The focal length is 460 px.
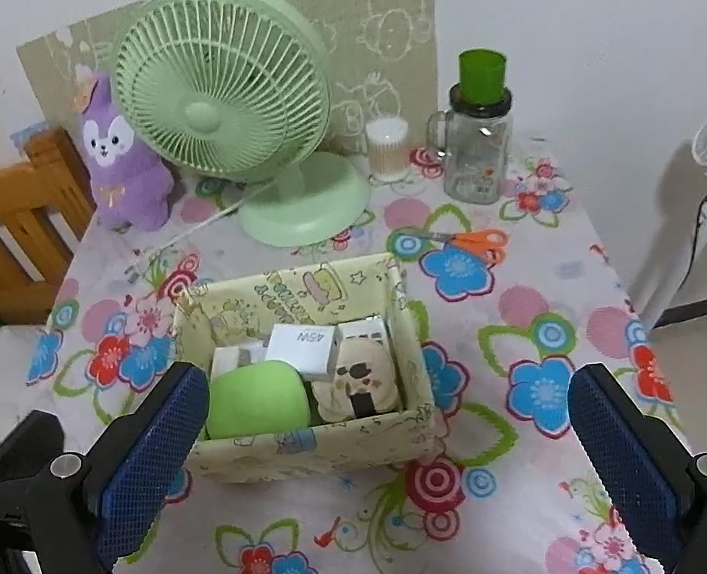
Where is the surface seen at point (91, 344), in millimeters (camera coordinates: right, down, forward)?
(-317, 75, 492)

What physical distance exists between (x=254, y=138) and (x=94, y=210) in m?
0.437

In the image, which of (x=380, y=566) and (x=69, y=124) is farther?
(x=69, y=124)

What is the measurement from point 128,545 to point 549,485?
1.162 feet

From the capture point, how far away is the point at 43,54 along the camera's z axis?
0.485 m

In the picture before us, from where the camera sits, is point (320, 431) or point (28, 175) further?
point (28, 175)

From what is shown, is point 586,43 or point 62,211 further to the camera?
point 62,211

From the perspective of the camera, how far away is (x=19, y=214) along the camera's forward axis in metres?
0.665

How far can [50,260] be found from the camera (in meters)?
0.759

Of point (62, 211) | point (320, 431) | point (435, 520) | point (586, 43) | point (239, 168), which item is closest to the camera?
point (320, 431)

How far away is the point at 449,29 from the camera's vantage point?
51.3 centimetres

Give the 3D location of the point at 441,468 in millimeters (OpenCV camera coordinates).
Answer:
(71, 155, 365)

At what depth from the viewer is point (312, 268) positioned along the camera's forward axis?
0.395 meters

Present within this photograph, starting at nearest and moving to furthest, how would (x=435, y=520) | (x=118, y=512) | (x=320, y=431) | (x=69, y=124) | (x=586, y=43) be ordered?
(x=118, y=512) < (x=320, y=431) < (x=435, y=520) < (x=586, y=43) < (x=69, y=124)

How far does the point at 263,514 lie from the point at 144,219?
422mm

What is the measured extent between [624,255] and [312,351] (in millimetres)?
797

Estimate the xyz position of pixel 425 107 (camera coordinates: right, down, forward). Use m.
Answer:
(0.098, -0.248, 0.603)

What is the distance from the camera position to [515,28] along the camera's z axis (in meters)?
0.507

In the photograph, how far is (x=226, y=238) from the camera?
574 millimetres

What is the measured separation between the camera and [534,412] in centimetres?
38.1

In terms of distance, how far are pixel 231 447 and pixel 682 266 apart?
2.569 feet

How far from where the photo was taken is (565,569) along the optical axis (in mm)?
289

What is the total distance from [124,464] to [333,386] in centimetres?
31.4
